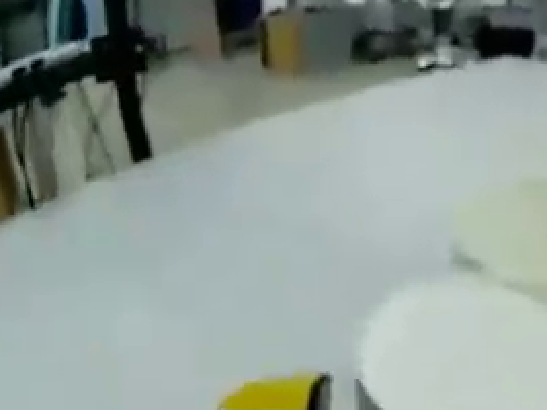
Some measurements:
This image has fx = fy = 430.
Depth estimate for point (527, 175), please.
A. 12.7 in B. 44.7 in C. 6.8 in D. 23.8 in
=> A
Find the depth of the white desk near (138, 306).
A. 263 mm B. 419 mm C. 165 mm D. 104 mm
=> A
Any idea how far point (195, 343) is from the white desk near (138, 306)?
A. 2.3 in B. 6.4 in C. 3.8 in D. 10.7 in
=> A
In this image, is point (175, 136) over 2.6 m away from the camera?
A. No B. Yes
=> B
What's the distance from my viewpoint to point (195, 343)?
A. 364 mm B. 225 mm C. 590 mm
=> B
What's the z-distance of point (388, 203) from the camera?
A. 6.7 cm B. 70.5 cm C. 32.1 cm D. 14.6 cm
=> C
